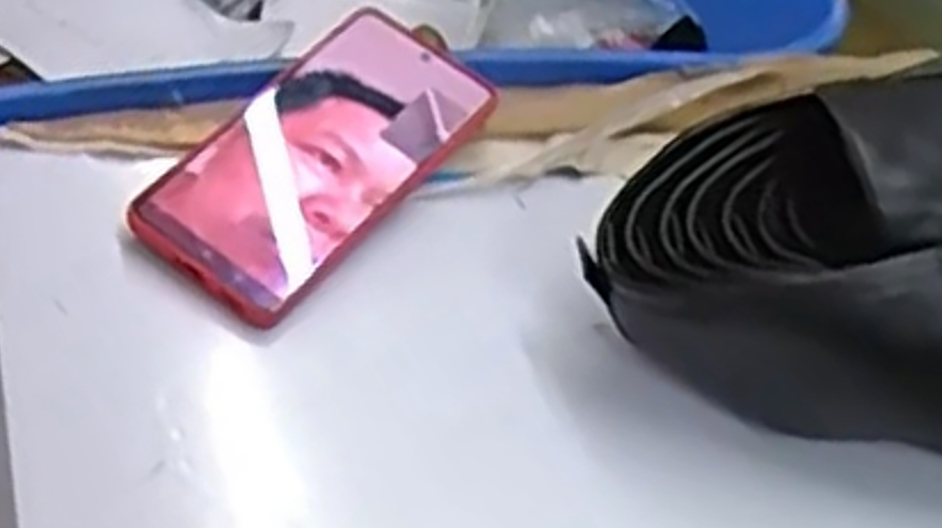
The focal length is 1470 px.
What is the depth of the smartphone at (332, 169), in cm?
63.0
